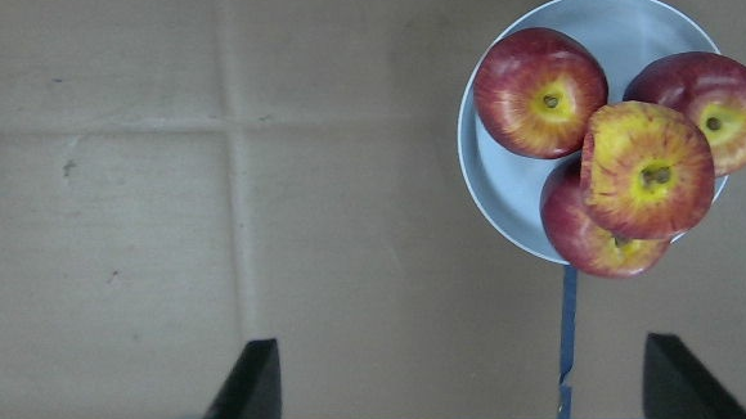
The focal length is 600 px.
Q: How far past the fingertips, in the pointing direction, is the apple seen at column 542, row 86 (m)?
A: 0.180
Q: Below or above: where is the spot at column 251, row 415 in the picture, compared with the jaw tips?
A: below
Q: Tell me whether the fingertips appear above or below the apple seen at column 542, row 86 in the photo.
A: below
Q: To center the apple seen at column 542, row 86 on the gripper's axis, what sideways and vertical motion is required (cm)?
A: right by 5.7, up by 6.7
